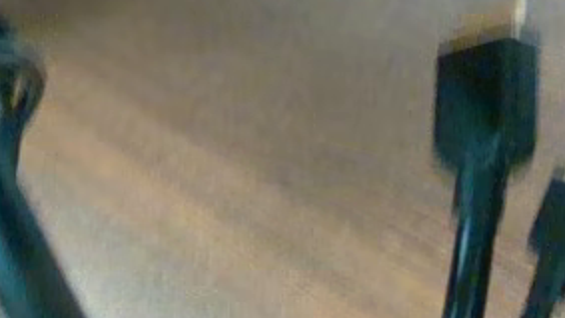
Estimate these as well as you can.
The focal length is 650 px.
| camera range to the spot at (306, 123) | 575 millimetres |
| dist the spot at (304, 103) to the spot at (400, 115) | 85 millimetres |
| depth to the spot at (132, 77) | 670 millimetres |
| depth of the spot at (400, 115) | 555 millimetres |
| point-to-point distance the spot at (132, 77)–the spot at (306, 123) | 209 millimetres |
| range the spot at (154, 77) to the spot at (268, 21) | 130 millimetres |
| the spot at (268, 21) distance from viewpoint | 662 millimetres |
